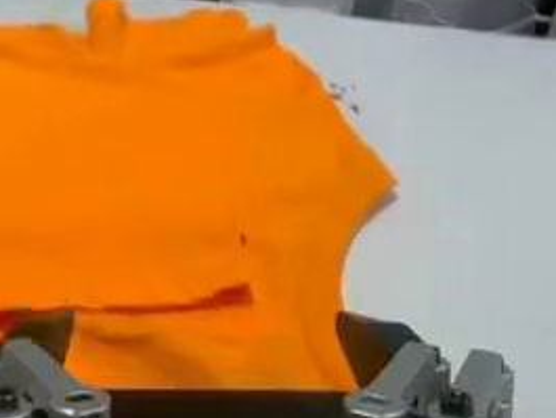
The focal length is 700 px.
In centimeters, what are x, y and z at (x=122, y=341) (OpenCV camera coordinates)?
(-6.1, 5.1, 26.8)

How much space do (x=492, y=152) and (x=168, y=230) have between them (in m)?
0.209

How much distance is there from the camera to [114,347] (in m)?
0.266

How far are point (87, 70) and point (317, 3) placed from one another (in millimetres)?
1153

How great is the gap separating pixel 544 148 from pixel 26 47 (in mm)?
344

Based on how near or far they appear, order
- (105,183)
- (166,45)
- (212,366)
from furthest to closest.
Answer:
(166,45) > (105,183) > (212,366)

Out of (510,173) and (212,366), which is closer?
(212,366)

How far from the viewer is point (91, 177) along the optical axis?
0.359m

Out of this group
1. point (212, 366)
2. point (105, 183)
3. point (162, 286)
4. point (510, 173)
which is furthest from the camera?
point (510, 173)

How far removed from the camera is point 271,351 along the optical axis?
10.92 inches

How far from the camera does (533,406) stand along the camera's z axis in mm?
280

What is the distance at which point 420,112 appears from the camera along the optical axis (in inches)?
18.28

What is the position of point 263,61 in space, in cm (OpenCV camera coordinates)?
(-1.2, -10.3, 48.7)

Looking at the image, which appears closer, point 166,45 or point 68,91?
point 68,91

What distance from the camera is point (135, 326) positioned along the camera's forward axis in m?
0.276

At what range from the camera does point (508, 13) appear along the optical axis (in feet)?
6.036

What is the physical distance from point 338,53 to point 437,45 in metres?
0.085

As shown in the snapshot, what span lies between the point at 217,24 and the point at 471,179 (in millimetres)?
240

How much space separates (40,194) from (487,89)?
1.045ft

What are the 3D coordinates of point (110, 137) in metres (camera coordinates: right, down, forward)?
(-0.098, -0.041, 0.394)

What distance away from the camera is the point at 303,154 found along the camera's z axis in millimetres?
400

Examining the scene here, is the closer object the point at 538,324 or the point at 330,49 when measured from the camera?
the point at 538,324

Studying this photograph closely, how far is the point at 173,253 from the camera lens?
1.042 ft
